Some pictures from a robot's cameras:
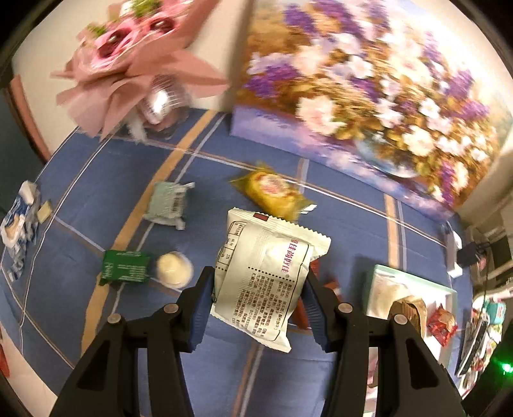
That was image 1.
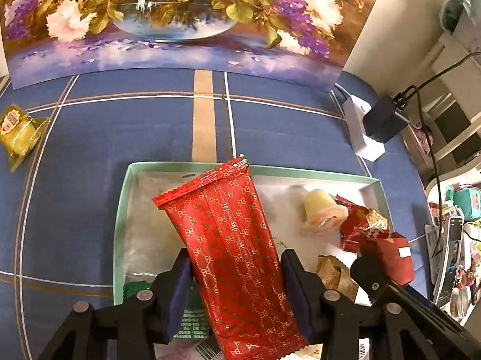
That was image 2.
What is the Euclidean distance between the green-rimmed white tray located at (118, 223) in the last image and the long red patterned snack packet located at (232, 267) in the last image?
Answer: around 10.3 cm
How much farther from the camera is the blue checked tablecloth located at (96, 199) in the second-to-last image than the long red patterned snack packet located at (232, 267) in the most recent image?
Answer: 16.0 cm
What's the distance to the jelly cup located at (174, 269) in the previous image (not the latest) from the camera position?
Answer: around 21.1 cm
